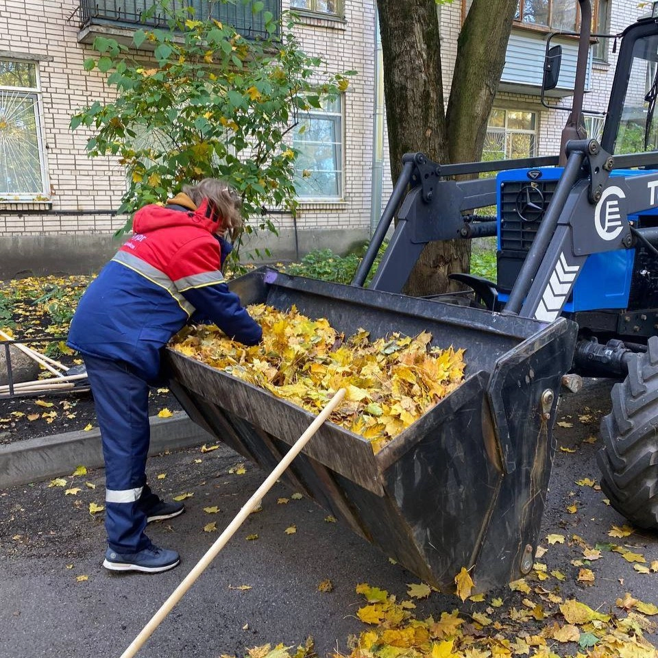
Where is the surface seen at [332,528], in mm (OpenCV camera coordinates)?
(20, 1075, 3623)

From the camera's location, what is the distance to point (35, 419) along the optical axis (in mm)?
4891

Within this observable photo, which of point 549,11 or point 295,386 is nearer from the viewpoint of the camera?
point 295,386

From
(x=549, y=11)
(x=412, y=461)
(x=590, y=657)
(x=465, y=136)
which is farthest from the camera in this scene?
(x=549, y=11)

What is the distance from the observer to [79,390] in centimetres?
518

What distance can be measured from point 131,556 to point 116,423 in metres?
0.65

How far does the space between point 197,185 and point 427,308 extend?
1.33 metres

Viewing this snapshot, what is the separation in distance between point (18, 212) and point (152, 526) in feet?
27.9

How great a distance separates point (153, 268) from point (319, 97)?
2742 mm

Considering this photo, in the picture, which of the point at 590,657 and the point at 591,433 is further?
the point at 591,433

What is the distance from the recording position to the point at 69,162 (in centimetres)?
1097

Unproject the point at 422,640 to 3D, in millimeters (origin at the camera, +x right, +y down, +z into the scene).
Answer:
(370, 1231, 2662)

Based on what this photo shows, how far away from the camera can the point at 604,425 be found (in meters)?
3.21

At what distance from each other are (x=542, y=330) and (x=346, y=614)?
1472 mm

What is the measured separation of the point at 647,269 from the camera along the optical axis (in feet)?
13.2

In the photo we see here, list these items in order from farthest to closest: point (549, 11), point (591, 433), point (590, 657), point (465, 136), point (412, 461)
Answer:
point (549, 11), point (465, 136), point (591, 433), point (590, 657), point (412, 461)

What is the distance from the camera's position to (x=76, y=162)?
11.0m

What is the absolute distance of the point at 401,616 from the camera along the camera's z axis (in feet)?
9.23

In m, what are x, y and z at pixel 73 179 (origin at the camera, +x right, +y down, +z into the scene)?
(-4.19, -2.45, 11.04)

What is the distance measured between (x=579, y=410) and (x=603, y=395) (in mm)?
504

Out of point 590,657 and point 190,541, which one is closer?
point 590,657

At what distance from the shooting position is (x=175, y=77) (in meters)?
4.89

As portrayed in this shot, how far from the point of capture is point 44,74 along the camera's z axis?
34.8ft
